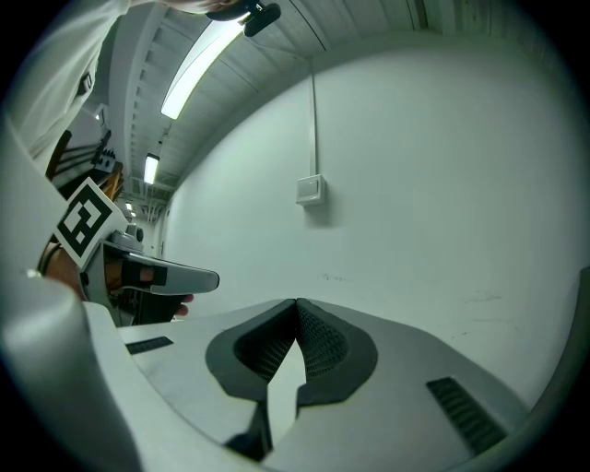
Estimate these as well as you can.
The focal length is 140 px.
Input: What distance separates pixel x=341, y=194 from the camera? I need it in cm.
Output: about 41.3 centimeters
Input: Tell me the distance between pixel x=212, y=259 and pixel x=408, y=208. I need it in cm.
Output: about 101.4 centimeters
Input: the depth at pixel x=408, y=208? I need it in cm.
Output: about 30.4 centimeters
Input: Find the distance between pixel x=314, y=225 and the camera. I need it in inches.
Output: about 17.7 inches
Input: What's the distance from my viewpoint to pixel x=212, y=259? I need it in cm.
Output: about 82.3 centimeters
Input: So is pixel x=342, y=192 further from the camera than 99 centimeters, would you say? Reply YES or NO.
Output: NO
